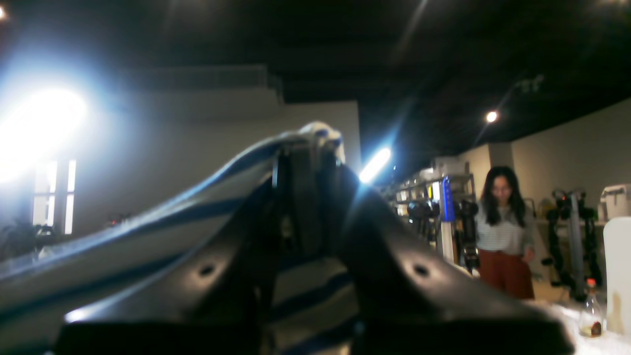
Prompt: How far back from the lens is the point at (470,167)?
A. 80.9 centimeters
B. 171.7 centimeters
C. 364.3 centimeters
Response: C.

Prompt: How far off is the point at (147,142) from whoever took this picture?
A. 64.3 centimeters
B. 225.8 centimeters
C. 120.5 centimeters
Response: B.

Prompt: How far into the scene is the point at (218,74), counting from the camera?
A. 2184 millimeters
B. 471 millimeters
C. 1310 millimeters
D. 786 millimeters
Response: A.

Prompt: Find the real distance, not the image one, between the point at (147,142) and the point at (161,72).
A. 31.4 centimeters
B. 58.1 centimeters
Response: B.

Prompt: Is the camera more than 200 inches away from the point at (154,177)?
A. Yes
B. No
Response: B.

